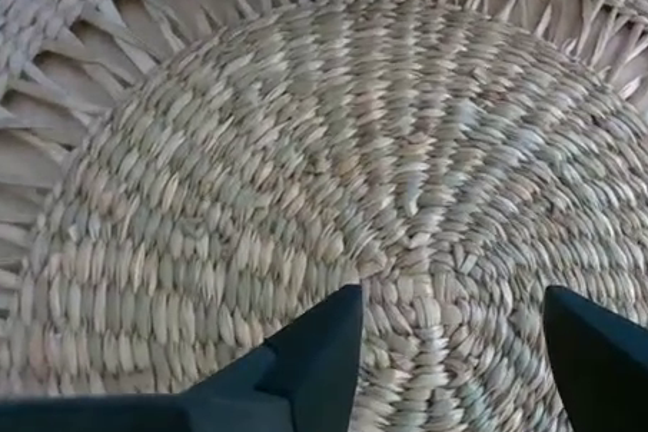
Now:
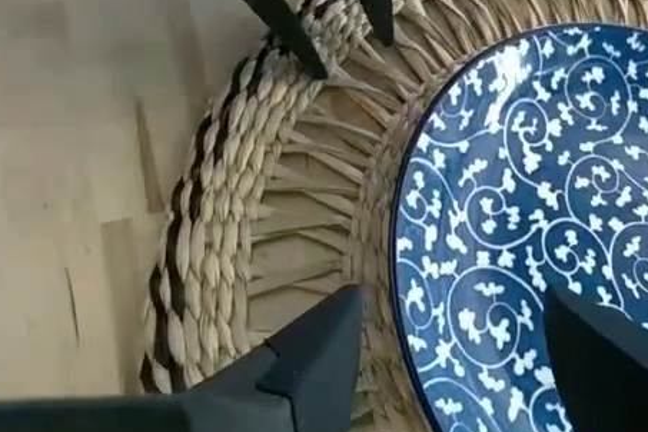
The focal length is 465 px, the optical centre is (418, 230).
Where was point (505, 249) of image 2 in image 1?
hidden
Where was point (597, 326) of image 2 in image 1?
on the gripper
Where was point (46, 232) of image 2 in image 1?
out of view
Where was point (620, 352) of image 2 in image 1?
on the gripper
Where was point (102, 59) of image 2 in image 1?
out of view
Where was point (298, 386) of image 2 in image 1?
on the gripper
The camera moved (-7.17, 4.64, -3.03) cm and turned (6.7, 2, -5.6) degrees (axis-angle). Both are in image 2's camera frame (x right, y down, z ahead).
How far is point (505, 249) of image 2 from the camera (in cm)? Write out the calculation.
Same point in image 1: hidden, so can't triangulate
Depth ≈ 17.3 cm
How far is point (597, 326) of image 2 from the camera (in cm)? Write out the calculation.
Same point in image 1: it moves with the camera, so can't triangulate
Depth ≈ 8.2 cm
